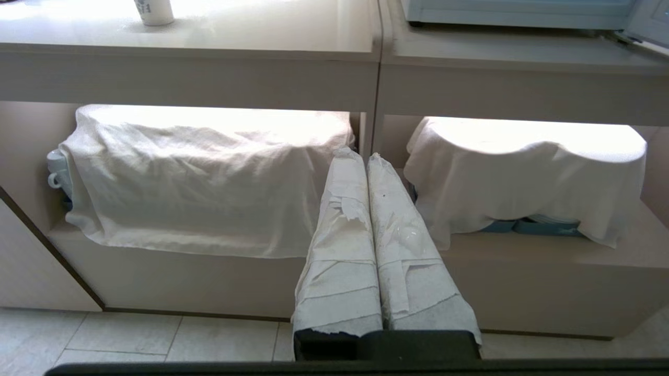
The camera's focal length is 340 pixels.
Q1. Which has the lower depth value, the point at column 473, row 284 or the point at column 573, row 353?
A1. the point at column 473, row 284

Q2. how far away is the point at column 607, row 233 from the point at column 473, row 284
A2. 0.353 m

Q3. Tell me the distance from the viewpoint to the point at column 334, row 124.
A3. 0.872 m

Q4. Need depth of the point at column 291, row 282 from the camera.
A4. 0.953 m

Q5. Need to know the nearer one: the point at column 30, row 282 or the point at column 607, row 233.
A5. the point at column 607, row 233

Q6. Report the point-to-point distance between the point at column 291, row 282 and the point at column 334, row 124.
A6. 0.454 m

